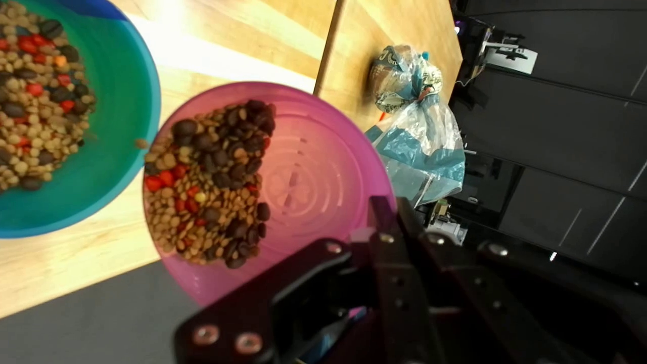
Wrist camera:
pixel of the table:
(x=212, y=56)
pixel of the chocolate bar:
Chocolate bar not found.
